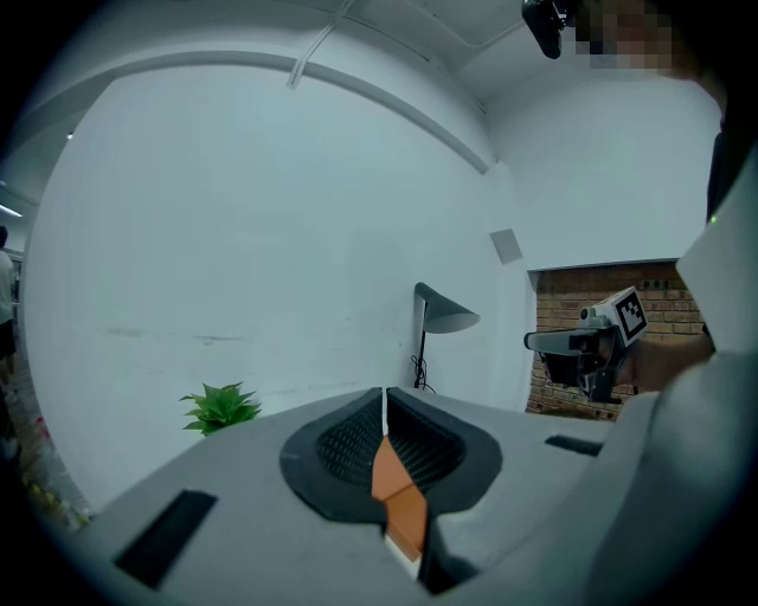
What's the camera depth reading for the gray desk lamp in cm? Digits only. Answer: 40.6
